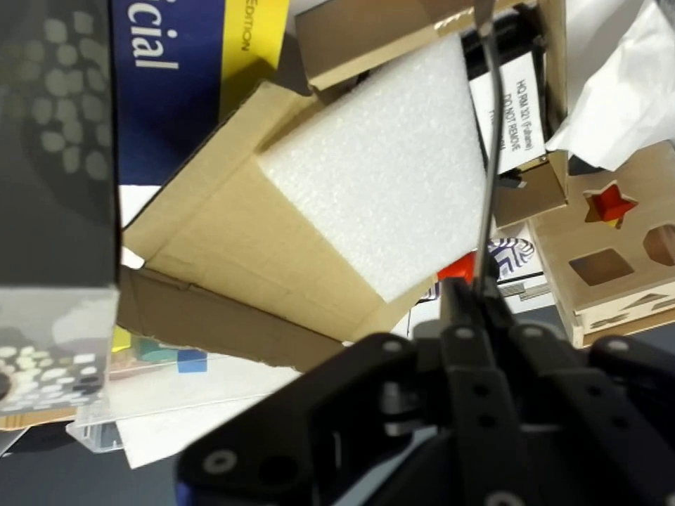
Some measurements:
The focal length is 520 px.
the spot at (150, 301) distance from lens - 0.253 meters
depth to the grey patterned box @ (18, 175) - 0.111 meters
viewer distance to the spot at (163, 270) - 0.268 meters
